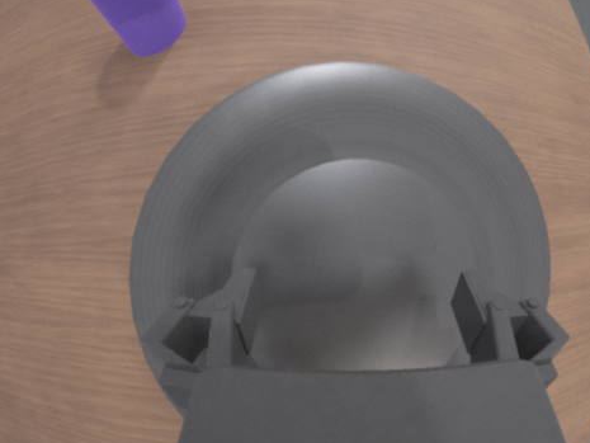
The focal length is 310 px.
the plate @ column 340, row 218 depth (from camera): 0.138 m.
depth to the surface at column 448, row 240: 0.137 m.
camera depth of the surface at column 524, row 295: 0.128 m.
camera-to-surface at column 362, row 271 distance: 0.136 m.
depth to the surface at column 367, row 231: 0.137 m.
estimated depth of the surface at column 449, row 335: 0.135 m.
